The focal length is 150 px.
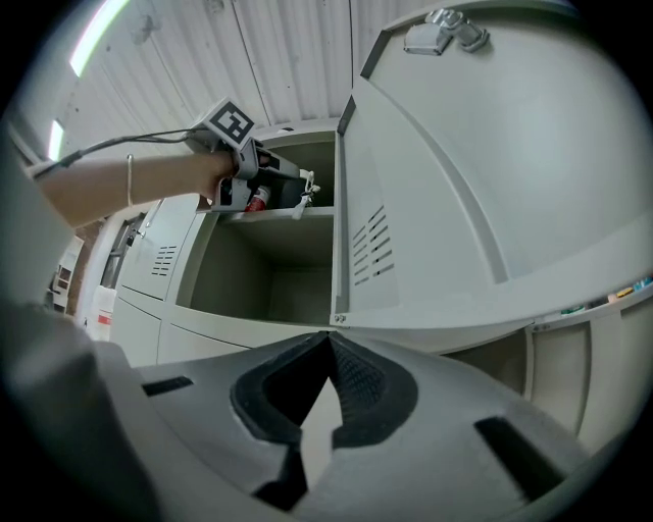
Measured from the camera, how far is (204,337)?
150 mm

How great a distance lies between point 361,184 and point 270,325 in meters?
0.20

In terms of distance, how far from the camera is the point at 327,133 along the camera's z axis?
321mm

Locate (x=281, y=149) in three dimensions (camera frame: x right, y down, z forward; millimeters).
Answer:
(-127, -291, 356)

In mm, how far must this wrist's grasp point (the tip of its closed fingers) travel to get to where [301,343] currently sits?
22

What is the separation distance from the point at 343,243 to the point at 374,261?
6.4 centimetres

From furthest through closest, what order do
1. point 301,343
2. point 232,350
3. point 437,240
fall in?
point 232,350 → point 301,343 → point 437,240

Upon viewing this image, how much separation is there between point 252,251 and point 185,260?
0.744ft

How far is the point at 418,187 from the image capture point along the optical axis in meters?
0.07

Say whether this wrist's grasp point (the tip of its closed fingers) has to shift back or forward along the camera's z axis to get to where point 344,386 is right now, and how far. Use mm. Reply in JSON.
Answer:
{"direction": "back", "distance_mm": 23}

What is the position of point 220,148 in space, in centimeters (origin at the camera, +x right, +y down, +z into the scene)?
(-15.7, -15.9, 17.0)

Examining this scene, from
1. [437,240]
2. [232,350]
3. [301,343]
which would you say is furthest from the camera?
[232,350]

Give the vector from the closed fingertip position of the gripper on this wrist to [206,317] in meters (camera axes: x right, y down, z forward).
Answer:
(-0.150, 0.025, 0.055)

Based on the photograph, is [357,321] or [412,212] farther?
[357,321]

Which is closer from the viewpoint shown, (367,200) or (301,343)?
(301,343)

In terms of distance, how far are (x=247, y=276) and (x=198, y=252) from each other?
19.0cm

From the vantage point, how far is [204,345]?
0.15 metres

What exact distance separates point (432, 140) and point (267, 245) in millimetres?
412

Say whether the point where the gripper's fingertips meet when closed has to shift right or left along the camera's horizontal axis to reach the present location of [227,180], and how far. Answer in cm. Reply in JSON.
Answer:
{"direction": "left", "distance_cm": 13.8}

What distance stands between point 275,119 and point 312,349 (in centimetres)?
166.5

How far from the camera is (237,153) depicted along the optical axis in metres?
0.17

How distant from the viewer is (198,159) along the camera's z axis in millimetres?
152

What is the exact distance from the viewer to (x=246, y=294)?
15.47 inches

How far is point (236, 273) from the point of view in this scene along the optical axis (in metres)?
0.35

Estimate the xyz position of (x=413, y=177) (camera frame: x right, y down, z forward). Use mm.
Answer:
(48, -44, 74)

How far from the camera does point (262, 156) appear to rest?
20.5 centimetres
